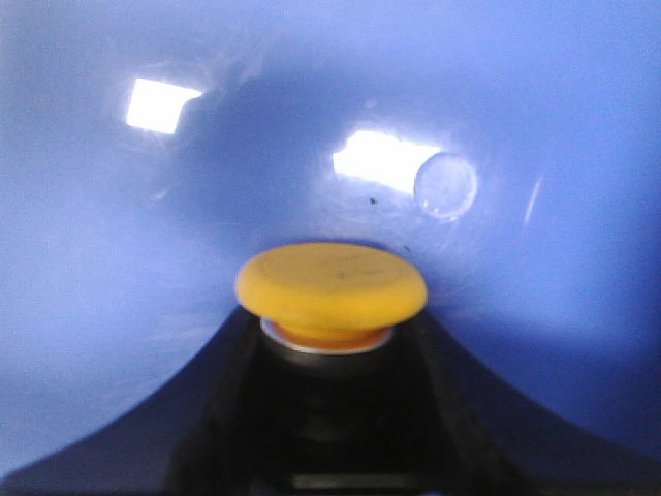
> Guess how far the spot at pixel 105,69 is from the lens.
4.3 inches
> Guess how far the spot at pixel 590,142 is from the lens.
4.6 inches
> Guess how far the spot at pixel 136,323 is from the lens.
4.7 inches
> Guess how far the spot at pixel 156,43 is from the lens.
4.3 inches
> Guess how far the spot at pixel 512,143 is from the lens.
4.6 inches
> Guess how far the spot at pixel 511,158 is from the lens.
4.6 inches
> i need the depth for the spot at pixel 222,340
4.1 inches
